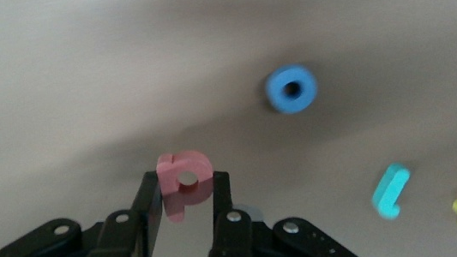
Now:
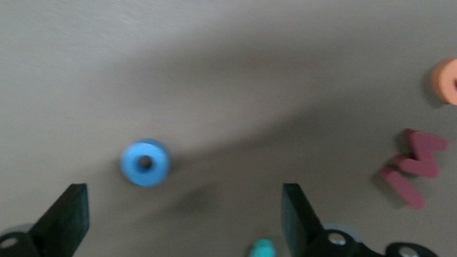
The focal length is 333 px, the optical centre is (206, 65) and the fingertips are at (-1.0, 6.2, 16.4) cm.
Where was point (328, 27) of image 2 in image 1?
out of view
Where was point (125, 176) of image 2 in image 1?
[272, 104]
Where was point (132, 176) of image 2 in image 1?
[279, 104]
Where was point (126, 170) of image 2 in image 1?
[272, 97]
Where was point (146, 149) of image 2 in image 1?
[292, 76]
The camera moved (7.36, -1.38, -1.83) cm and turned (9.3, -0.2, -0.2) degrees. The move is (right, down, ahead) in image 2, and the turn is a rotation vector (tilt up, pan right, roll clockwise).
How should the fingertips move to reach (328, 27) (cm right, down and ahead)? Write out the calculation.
Same point in image 1: out of view, so can't triangulate
Depth by eye ≈ 18.4 cm
Right of the camera = (x − centre x) × depth ÷ focal length = (328 − 206) × 18.4 ÷ 333 = 6.7 cm
Down from the camera = (y − centre y) × depth ÷ focal length = (27 − 65) × 18.4 ÷ 333 = -2.1 cm
Offset = (right, down, depth) − fingertips = (6.7, -2.1, 18.4) − (-1.0, 6.2, 16.4) = (7.7, -8.3, 2.0) cm
Would closing now pinch that exact spot? no
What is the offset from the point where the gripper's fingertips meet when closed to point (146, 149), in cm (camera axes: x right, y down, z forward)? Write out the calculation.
Same point in image 1: (292, 76)
Lens distortion: small
Corrected for the turn = (292, 76) rotated by (-9.3, 0.2, 0.2) degrees = (295, 131)
Parallax in x = 295 − 146 = 149 px
Pixels from centre = 295 − 206 = 89 px
Depth = (focal length × move right − pixels from centre × move ahead) ÷ parallax = (333 × 7.36 − 89 × (-1.83)) ÷ 149 = (2450.88 − (-162.87)) ÷ 149 = 2613.75 ÷ 149 = 17.5 cm
Right of the camera = (x − centre x) × depth ÷ focal length = (146 − 206) × 17.5 ÷ 333 = -3.2 cm
Down from the camera = (y − centre y) × depth ÷ focal length = (149 − 65) × 17.5 ÷ 333 = 4.4 cm
Offset = (right, down, depth) − fingertips = (-3.2, 4.4, 17.5) − (-1.0, 6.2, 16.4) = (-2.2, -1.8, 1.1) cm
Would closing now pinch that exact spot? maybe
